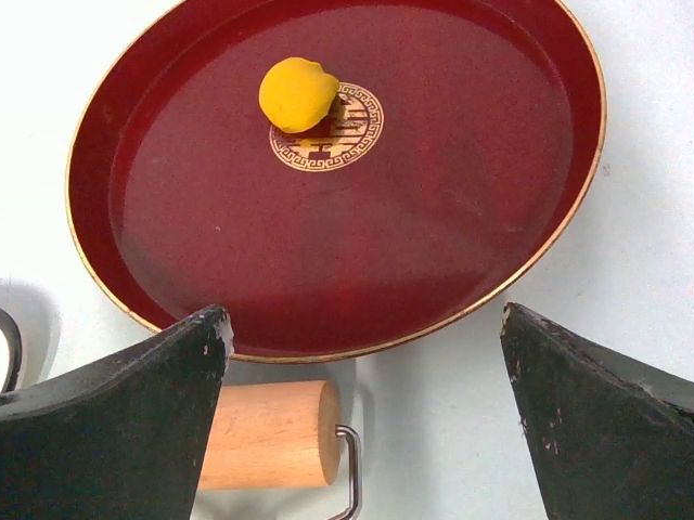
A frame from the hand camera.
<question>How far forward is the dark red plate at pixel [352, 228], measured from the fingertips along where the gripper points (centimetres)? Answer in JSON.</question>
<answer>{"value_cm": 8.9}</answer>
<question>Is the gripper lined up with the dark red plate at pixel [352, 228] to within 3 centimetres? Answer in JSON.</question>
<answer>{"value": false}</answer>
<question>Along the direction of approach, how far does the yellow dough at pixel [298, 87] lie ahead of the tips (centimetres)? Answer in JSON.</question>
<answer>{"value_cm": 17.2}</answer>
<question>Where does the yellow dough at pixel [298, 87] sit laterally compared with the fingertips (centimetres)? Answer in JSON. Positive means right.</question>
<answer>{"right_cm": -3.9}</answer>
